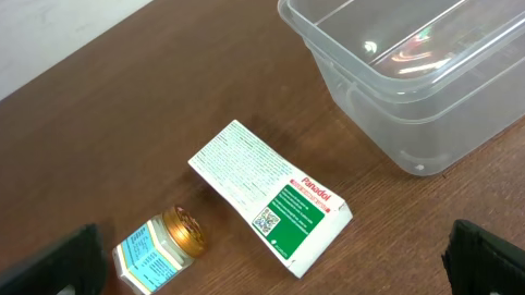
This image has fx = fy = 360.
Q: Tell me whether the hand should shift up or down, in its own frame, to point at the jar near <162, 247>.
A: down
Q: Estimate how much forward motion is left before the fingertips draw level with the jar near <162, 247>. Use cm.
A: roughly 9.2 cm
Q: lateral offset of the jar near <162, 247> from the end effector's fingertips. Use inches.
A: left 2.9 in
